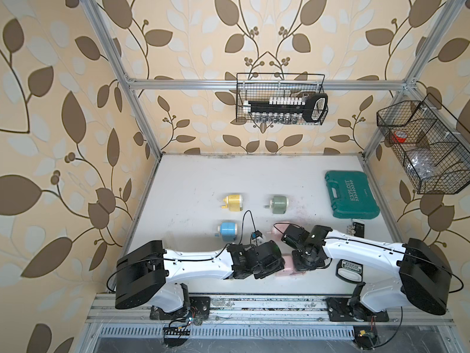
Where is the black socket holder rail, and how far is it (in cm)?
(313, 106), 84.7 cm
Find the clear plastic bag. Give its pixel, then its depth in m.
(416, 164), 0.715 m
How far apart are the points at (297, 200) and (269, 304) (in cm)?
46.0
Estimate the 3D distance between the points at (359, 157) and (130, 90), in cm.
121.1
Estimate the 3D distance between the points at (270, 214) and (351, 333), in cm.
50.0
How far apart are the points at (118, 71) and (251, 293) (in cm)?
100.6
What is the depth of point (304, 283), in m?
0.822
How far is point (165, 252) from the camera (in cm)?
46.4
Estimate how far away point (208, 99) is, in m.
1.005
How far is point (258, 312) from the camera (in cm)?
75.4
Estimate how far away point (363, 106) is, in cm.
103.5
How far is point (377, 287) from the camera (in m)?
0.589
